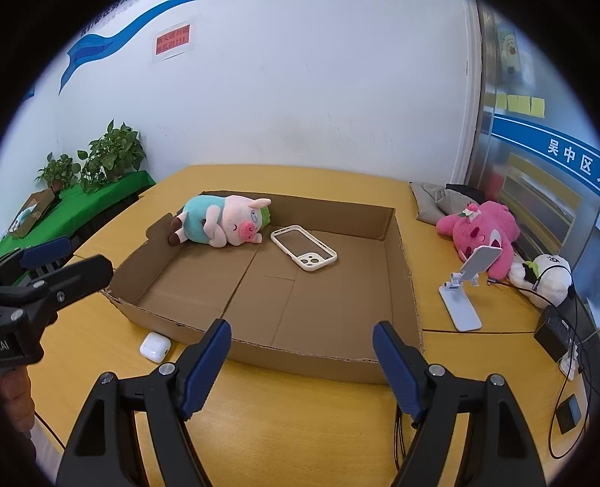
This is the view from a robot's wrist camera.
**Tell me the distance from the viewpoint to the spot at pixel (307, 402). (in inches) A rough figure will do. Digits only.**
9

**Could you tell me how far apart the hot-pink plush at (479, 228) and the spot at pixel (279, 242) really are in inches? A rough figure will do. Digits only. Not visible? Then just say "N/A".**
18

